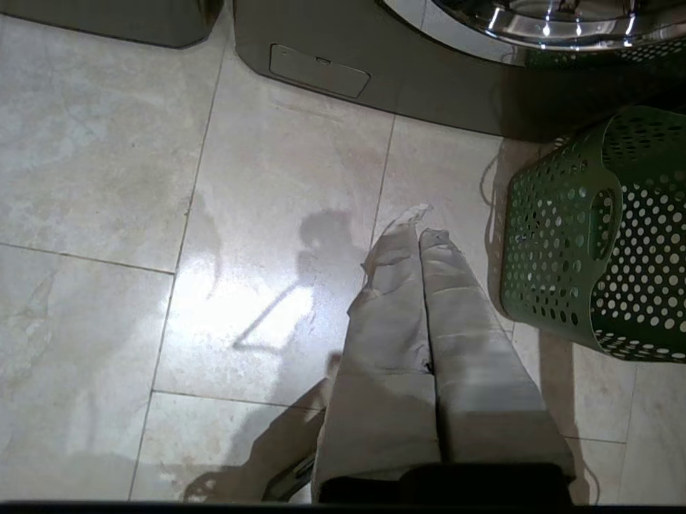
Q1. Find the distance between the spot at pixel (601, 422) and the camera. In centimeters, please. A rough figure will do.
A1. 100 cm

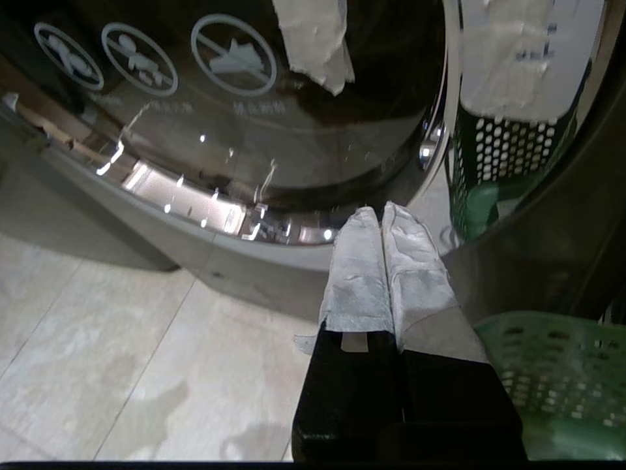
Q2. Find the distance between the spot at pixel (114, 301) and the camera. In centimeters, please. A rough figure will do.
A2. 98 cm

